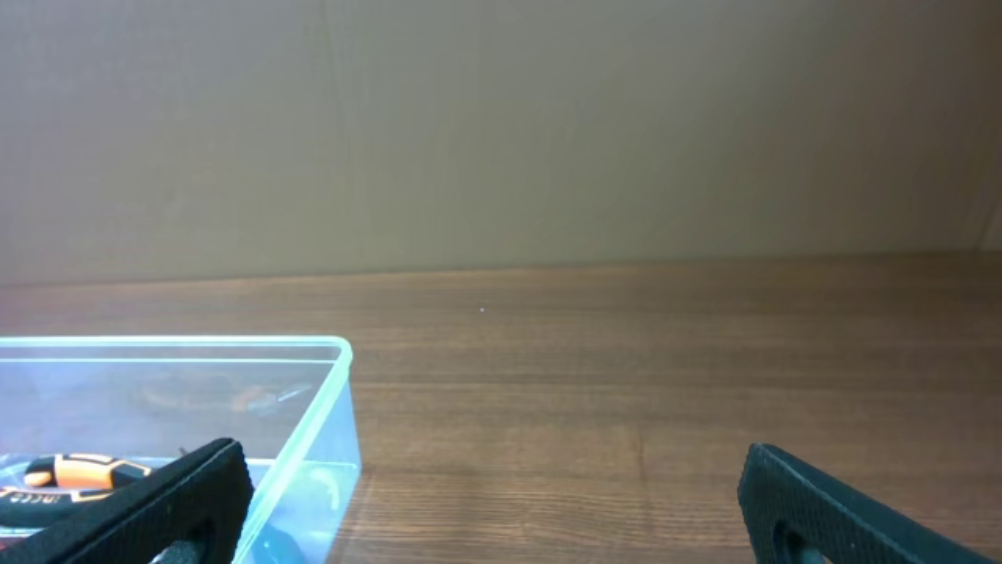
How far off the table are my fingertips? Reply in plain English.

I'd estimate 19 cm.

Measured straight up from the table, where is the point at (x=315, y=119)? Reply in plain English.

Its height is 19 cm.

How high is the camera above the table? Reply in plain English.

It's 26 cm up.

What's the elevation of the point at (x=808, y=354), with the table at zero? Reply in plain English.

Its height is 0 cm.

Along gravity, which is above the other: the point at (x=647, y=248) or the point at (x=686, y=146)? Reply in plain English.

The point at (x=686, y=146) is higher.

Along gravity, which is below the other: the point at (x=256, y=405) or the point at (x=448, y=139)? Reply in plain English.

It's the point at (x=256, y=405).

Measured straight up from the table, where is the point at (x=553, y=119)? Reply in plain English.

Its height is 18 cm.

